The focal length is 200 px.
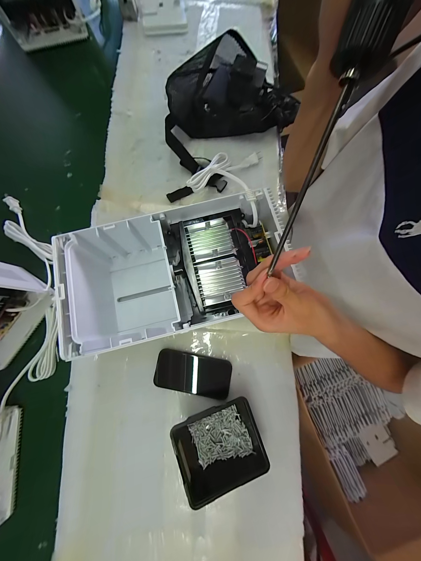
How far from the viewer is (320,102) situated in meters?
0.196

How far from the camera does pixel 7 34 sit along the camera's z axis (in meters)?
0.606

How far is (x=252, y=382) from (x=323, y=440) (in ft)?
2.611

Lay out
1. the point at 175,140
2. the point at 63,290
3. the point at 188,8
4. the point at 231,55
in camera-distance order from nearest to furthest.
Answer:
1. the point at 63,290
2. the point at 175,140
3. the point at 231,55
4. the point at 188,8

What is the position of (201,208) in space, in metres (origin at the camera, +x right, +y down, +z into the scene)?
(-0.016, -0.127, 0.350)

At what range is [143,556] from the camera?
35.4cm

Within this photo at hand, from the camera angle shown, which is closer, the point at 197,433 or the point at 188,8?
the point at 197,433

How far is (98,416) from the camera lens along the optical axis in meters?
0.383

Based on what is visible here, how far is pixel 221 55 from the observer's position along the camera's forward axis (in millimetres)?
513

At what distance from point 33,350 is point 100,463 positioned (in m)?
0.276

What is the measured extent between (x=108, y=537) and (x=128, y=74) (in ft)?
3.579

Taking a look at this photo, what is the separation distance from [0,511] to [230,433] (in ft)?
1.534

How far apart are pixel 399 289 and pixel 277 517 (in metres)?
0.463

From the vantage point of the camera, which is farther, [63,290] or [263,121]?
[263,121]

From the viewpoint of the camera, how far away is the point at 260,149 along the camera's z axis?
0.485 metres

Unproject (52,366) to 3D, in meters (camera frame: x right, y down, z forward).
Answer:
(-0.342, 0.186, 0.430)

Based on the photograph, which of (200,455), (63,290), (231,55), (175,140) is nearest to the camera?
(63,290)

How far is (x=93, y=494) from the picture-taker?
1.141ft

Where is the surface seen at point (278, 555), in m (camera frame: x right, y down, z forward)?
(0.123, 0.498, 0.360)

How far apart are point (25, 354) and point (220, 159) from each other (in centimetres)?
62.7

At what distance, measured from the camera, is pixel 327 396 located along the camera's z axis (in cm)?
90.8

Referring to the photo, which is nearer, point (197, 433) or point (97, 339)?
point (97, 339)

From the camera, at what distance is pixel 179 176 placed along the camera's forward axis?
0.488 m
